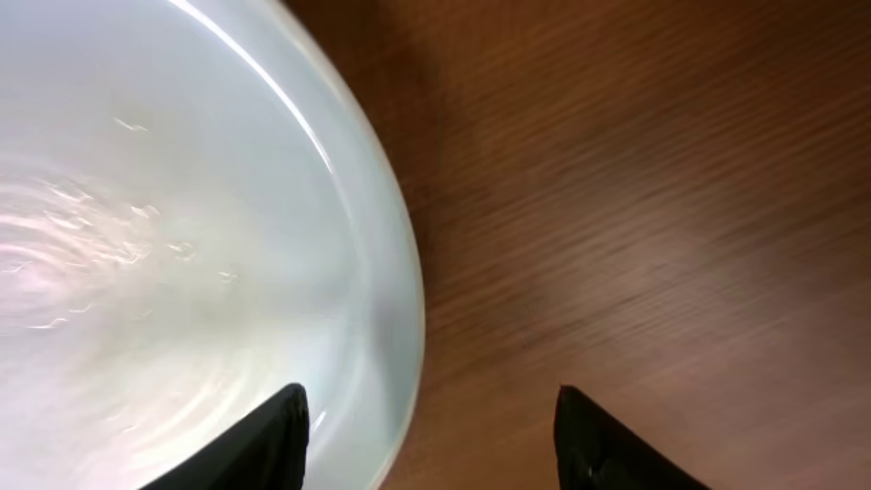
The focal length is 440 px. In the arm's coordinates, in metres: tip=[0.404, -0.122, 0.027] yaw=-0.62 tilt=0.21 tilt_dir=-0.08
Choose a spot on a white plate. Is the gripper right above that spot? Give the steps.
White plate: pixel (210, 271)
Spot straight below the gripper: (412, 336)
Error right in the image ≈ -0.050 m
Error up in the image ≈ 0.021 m
Image right, in the arm's axes = (cos(yaw), sin(yaw)) = (cos(-0.62), sin(-0.62)) = (0.814, -0.581)
Image up, in the arm's axes = (-sin(yaw), cos(yaw)) = (0.581, 0.814)
Move = error right × image right + error up × image up = -0.050 × (0.814, -0.581) + 0.021 × (0.581, 0.814) = (-0.028, 0.046) m
Target = tip + move = (0.404, -0.122) + (-0.028, 0.046) = (0.376, -0.076) m
Distance to move = √((-0.028)² + 0.046²) = 0.054 m
Lined up (within 0.02 m)? 0.054 ≥ 0.02, so no
